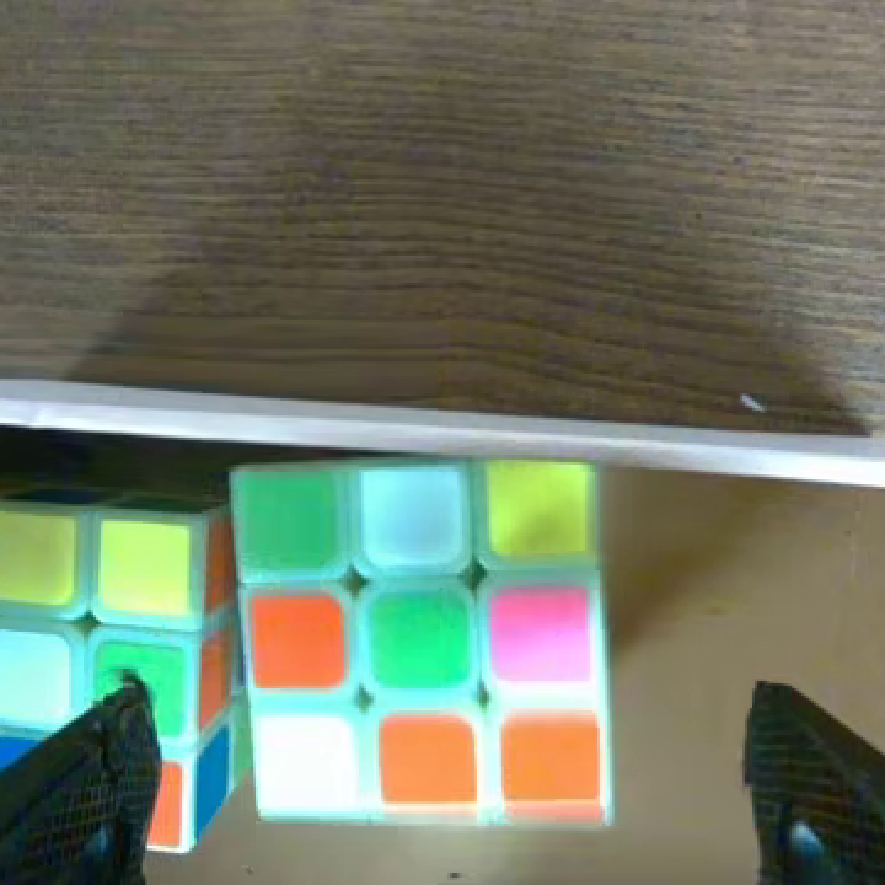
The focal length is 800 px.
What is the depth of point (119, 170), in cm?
18.3
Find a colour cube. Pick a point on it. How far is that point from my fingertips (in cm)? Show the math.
Where the fingertips would meet: at (428, 732), depth ≈ 9.5 cm
Colour cube: at (419, 564), depth ≈ 12.2 cm
Forward = object depth - fingertip depth = 12.2 - 9.5 = 2.7 cm
Right of the fingertips ≈ -0.2 cm
Down from the fingertips ≈ -1.6 cm
Total distance = sqrt(forward^2 + right^2 + down^2) = sqrt(2.7^2 + (-0.2)^2 + (-1.6)^2) = 3.1 cm
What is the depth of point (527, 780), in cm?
12.3
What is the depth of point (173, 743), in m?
0.127
